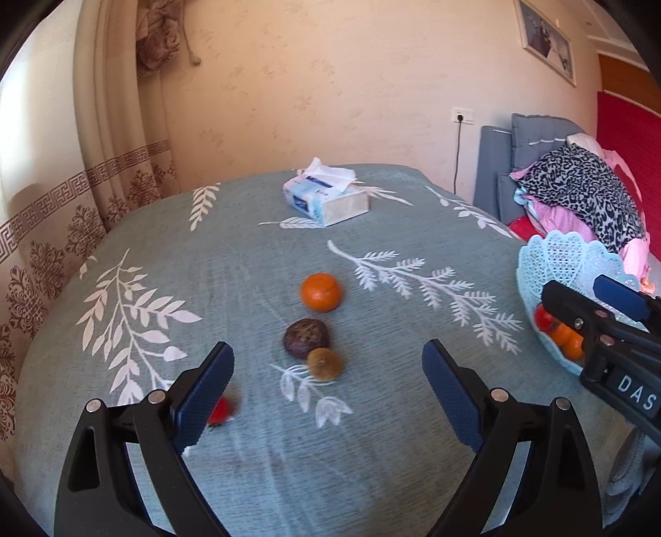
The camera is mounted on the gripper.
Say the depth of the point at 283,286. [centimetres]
Roughly 28.7 cm.

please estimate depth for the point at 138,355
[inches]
Roughly 8.0 in.

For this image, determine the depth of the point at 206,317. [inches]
Roughly 9.9 in.

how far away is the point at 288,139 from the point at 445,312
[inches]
Roughly 42.0 in.

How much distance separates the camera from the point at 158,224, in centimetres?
Roughly 43.0 cm.

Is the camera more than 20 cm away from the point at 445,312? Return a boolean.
True

